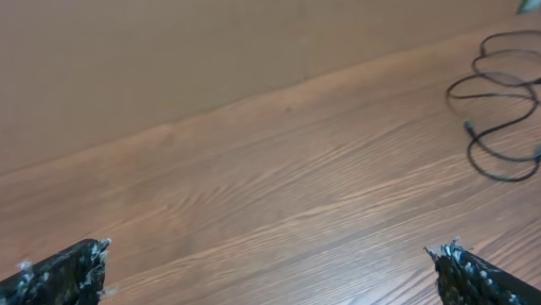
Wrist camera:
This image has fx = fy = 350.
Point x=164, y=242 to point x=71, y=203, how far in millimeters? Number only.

246

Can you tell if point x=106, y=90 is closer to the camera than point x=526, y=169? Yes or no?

No.

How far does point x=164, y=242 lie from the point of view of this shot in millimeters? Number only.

608

